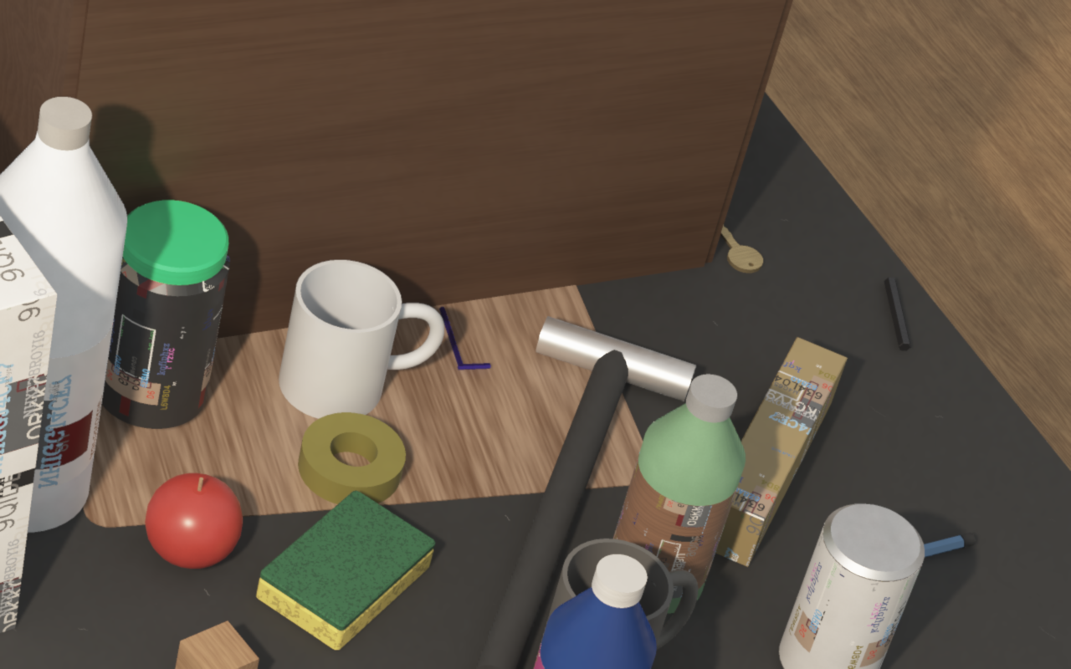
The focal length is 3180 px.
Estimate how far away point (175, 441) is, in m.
2.111
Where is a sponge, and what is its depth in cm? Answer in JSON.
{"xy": [345, 569], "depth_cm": 202.3}
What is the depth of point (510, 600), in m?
2.032
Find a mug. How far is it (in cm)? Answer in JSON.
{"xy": [347, 338], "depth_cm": 210.2}
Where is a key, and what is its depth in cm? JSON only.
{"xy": [741, 255], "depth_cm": 236.2}
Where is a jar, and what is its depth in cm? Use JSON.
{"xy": [166, 314], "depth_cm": 203.8}
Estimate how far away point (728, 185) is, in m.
2.296
